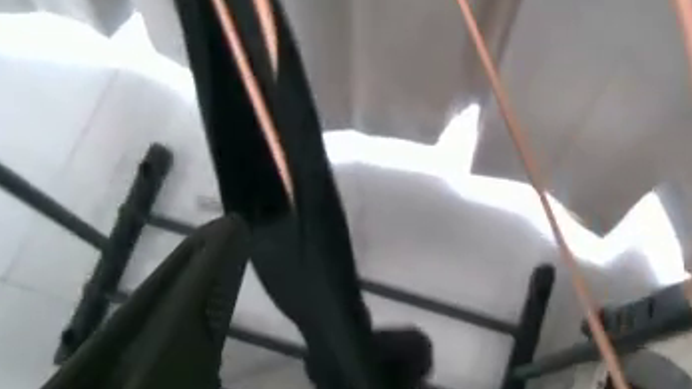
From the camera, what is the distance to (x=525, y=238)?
1.160 meters

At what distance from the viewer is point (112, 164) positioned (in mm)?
1240

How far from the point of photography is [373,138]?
1.235m

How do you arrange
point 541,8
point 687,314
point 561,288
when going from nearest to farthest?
point 687,314
point 541,8
point 561,288

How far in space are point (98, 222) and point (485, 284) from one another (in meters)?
0.697

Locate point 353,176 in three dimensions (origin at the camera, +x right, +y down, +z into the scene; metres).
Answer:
(0.018, -0.032, 1.213)

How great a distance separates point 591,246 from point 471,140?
0.983 feet

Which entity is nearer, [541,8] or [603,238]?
[541,8]

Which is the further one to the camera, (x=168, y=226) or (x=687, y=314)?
(x=168, y=226)

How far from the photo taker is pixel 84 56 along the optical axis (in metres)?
1.296

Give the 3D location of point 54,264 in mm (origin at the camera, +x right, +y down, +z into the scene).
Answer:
(-498, 124, 1185)

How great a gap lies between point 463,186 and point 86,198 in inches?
26.70

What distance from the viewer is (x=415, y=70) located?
1.062m

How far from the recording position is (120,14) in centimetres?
127.6

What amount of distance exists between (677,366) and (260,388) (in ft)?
2.213

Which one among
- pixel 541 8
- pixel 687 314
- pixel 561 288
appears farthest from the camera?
pixel 561 288

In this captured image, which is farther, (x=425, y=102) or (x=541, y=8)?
(x=425, y=102)

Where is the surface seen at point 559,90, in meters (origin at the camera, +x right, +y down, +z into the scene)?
(0.330, -0.161, 0.973)

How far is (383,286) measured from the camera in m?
1.148

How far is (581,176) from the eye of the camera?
113.9cm

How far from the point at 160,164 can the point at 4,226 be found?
11.06 inches

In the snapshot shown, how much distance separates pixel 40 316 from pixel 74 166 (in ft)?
0.886

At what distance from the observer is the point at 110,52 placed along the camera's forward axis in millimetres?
1297
